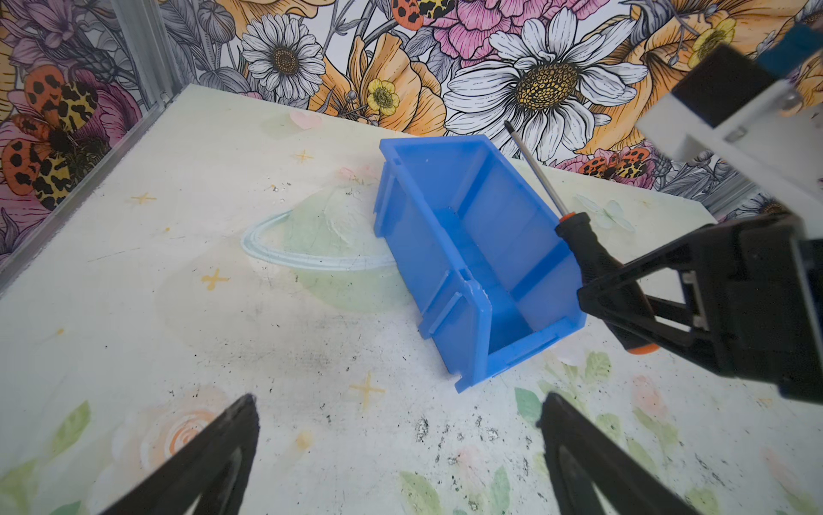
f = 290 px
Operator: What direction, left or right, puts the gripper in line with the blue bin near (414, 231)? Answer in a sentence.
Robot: Relative to the end effector, the blue bin near (414, 231) falls on the right.
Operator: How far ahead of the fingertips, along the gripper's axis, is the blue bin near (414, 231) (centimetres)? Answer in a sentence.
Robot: Depth-wise, along the approach, the blue bin near (414, 231) lies in front of the fingers by 21.7 centimetres.
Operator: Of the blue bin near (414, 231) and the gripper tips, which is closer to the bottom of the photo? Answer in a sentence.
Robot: The gripper tips are nearer the bottom of the photo than the blue bin near (414, 231).
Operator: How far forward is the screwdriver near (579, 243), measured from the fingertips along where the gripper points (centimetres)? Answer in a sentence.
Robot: The along-axis distance from the fingertips to the screwdriver near (579, 243) works out to 13.2 centimetres.
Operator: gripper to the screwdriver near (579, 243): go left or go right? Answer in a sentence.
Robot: Aligning the TCP with the screwdriver near (579, 243) requires a shift to the right.
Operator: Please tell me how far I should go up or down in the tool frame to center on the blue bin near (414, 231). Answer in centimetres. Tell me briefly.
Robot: Go 3.2 centimetres down.
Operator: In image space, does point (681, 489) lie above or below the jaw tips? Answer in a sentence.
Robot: In the photo, point (681, 489) is below the jaw tips.
